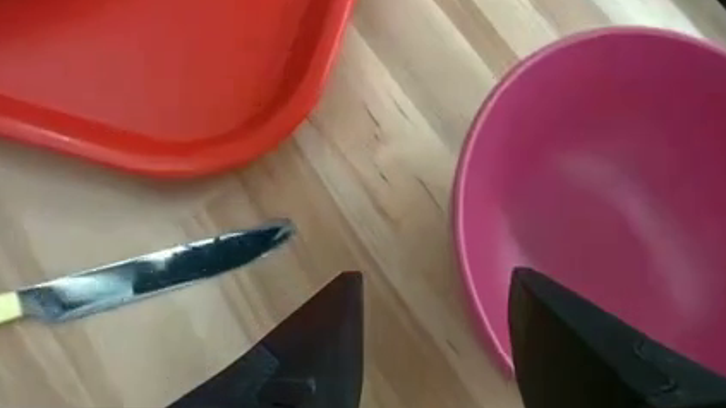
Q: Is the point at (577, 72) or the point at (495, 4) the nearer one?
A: The point at (577, 72)
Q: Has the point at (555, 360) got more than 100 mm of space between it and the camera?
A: No
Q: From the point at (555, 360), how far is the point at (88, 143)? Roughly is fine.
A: ~196 mm
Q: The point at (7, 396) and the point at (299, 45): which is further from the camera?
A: The point at (299, 45)
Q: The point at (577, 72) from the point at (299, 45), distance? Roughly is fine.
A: ~123 mm
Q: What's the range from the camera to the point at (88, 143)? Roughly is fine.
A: ~215 mm
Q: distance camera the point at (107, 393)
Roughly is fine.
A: ~211 mm
